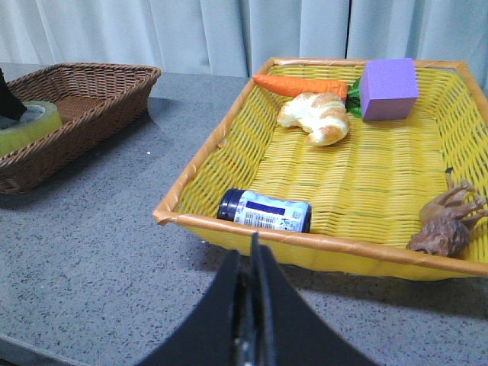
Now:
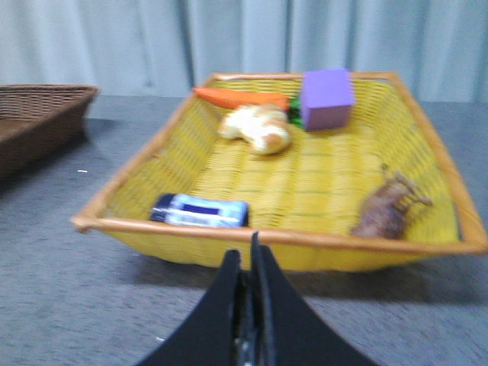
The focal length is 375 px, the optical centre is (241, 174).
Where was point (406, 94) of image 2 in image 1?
[476, 90]
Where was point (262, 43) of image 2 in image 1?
[322, 24]
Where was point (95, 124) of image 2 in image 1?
[156, 104]
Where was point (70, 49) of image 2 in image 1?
[131, 25]
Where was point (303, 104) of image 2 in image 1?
[363, 94]
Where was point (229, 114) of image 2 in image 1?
[286, 102]
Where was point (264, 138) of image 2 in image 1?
[322, 130]
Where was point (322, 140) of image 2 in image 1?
[381, 132]
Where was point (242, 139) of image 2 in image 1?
[299, 127]
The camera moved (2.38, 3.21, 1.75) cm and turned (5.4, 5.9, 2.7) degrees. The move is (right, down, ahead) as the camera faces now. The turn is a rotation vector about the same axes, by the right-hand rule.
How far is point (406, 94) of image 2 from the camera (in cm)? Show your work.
In image 1: (476, 90)
Lens distortion: small
Corrected for the turn = (476, 90) rotated by (-5.4, -5.9, -2.7) degrees = (419, 121)
Parallax in y = 121 - 94 = 27 px
Pixels from centre = 121 - 174 = -53 px
Depth = (focal length * move down - pixels from centre * move ahead) / parallax = (375 * 3.21 - (-53) * 1.75) / 27 = (1203.75 - (-92.75)) / 27 = 1296.5 / 27 = 48.0 cm
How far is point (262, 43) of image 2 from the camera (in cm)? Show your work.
In image 1: (322, 24)
Lens distortion: small
Corrected for the turn = (322, 24) rotated by (-5.4, -5.9, -2.7) degrees = (274, 63)
Parallax in y = 63 - 43 = 20 px
Pixels from centre = 63 - 174 = -111 px
Depth = (focal length * move down - pixels from centre * move ahead) / parallax = (375 * 3.21 - (-111) * 1.75) / 20 = (1203.75 - (-194.25)) / 20 = 1398 / 20 = 69.9 cm
